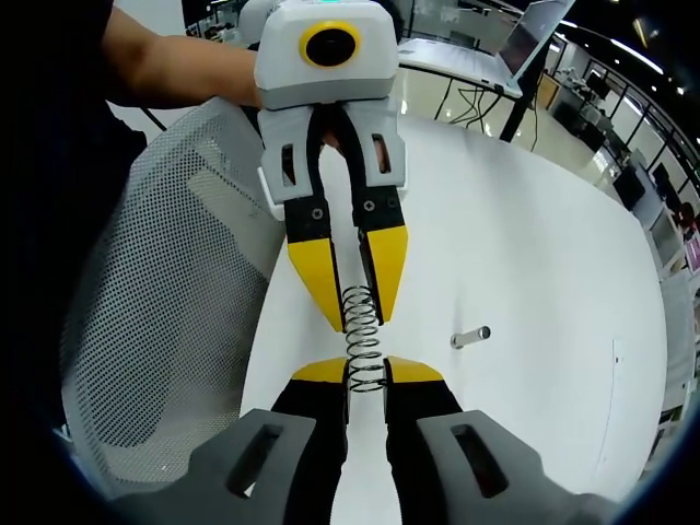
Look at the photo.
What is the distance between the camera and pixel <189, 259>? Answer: It's about 18.2 centimeters away.
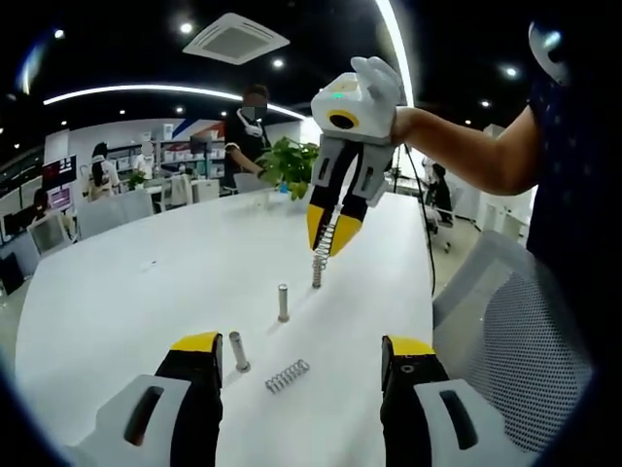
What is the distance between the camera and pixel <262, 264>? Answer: It's about 43.6 centimeters away.
